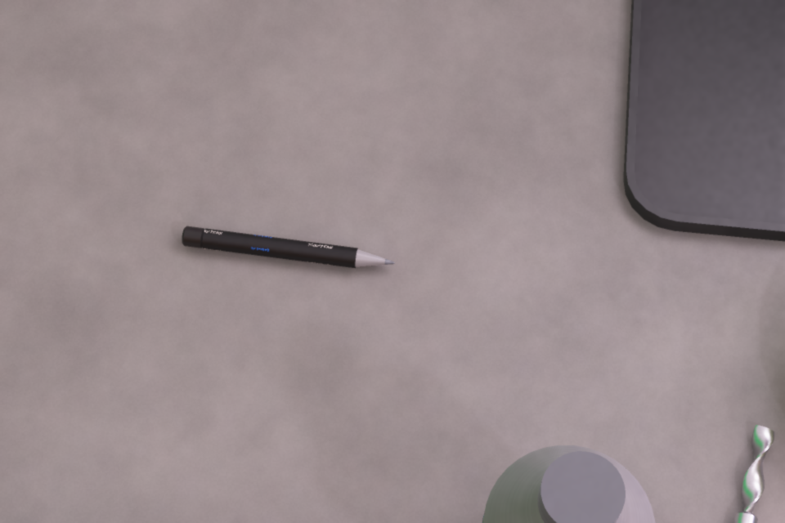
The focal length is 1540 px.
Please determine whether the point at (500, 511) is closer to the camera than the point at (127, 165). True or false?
True.
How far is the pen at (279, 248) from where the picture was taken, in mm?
About 740 mm.
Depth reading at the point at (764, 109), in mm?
About 782 mm.
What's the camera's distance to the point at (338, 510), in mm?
About 694 mm.
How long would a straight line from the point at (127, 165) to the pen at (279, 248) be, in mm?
About 94 mm.
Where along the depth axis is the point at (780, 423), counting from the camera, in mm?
About 712 mm.
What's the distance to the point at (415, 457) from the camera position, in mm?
About 705 mm.
